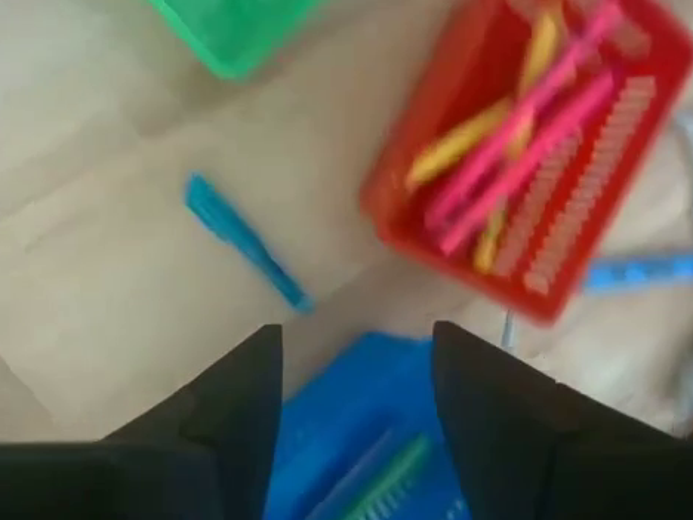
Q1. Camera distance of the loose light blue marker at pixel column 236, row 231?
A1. 23 centimetres.

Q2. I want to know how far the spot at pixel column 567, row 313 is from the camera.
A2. 32 centimetres.

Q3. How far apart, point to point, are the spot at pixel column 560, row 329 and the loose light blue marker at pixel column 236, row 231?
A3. 22 centimetres.

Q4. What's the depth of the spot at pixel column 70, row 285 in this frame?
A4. 21 centimetres.

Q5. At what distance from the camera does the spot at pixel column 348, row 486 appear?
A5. 28 centimetres.

